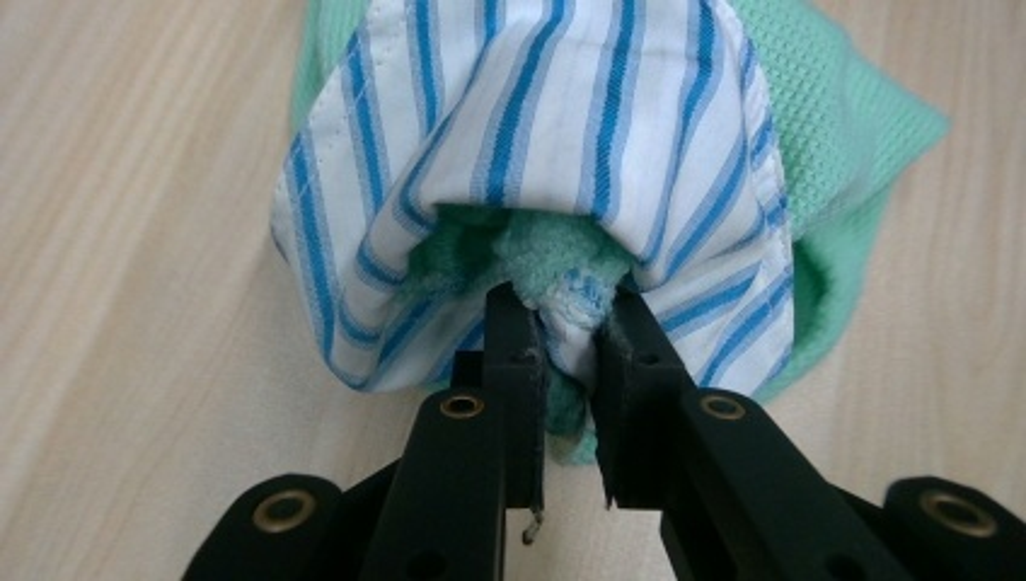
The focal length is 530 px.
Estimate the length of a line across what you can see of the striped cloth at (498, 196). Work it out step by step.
Physical size ≈ 9.0 cm
Opposite edges: (277, 196), (782, 196)
Size in pixels = 782 - 277 = 505 px
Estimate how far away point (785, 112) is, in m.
0.099
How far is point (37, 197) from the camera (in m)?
0.136
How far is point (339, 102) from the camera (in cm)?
8.8
